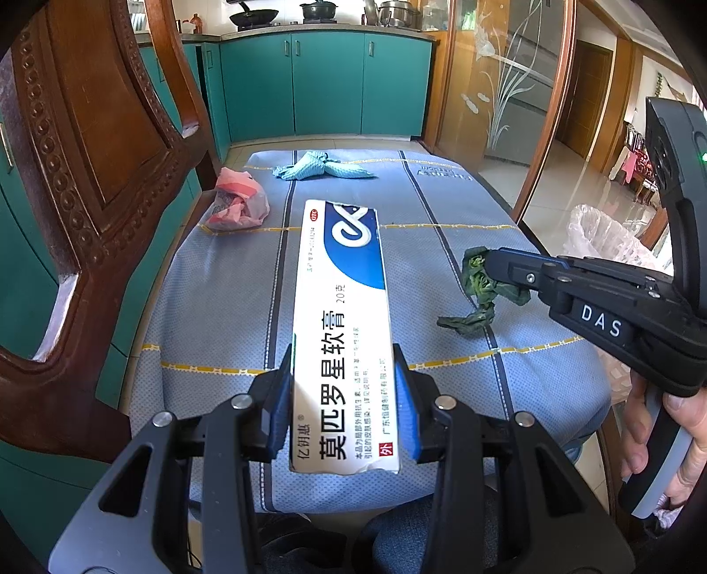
With the gripper fingers opening to 6.2 centimeters, is the box seen at 344,423 too wide to fit between them? Yes or no?
Answer: no
Image-space vertical direction of the blue cloth seen at 315,162 relative to the box seen at 344,423: up or down?
Answer: up
Direction in the image for moving the box seen at 344,423 to the pink plastic bag seen at 241,206? Answer up or down.
Answer: up
Which way does the box seen at 344,423 need to move relative to the camera to reach the blue cloth seen at 315,162, farther or closer?
Answer: farther
Measured from the camera, is the pink plastic bag seen at 241,206 closer or farther than the box seen at 344,423?
Answer: farther
Which way does the pink plastic bag seen at 241,206 need to move, left or right, to be horizontally centred in the photo?
Answer: right
